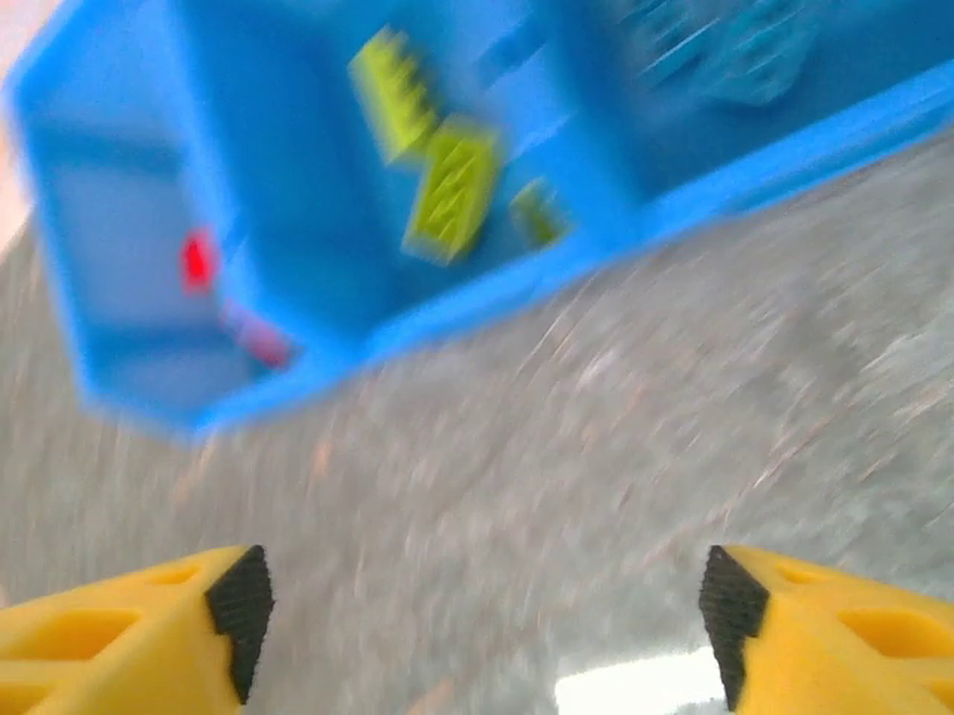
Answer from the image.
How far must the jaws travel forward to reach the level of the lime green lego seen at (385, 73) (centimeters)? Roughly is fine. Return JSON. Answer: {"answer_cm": 27}
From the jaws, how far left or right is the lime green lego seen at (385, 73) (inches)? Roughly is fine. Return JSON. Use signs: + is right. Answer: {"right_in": -2}
